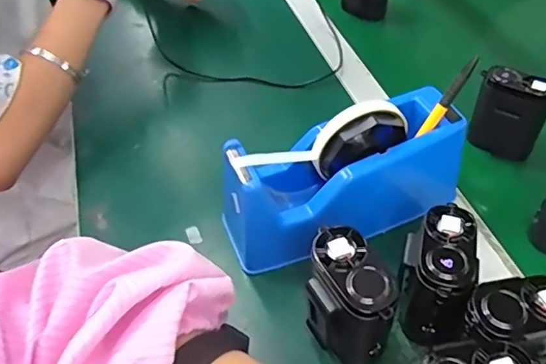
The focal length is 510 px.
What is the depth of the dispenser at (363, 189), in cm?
41.1
